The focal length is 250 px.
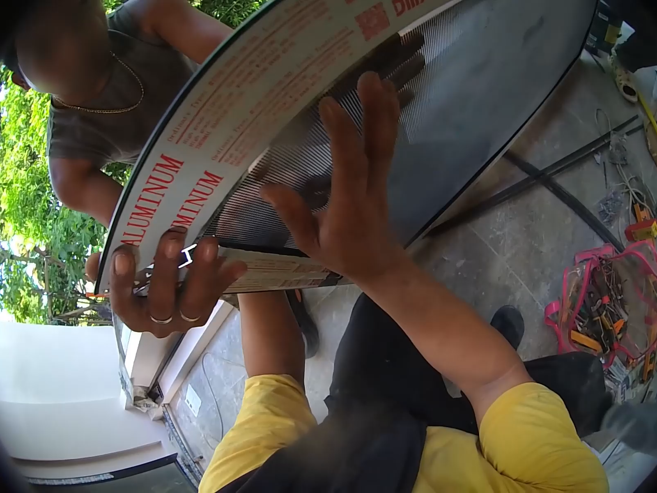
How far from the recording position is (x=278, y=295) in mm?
334

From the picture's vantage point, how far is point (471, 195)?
1.967ft

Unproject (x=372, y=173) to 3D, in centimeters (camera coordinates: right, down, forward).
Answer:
(2.8, -4.8, 15.9)

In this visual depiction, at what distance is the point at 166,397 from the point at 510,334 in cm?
184.8

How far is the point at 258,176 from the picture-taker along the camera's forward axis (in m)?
0.160

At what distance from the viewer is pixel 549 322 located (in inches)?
17.77

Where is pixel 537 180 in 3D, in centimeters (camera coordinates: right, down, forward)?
(58.2, -19.0, 50.7)

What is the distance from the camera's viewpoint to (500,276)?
554 mm

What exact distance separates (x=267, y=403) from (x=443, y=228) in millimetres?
595

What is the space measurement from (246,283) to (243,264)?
75 millimetres

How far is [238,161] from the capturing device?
13.0cm

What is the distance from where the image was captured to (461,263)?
614 millimetres

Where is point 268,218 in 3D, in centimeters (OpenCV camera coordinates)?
(-4.4, -2.1, 18.3)

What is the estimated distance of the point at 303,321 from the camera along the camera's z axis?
0.763 m

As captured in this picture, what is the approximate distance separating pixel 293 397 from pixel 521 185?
0.734 m

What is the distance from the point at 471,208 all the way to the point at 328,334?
0.572m

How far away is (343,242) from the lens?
17.7 cm
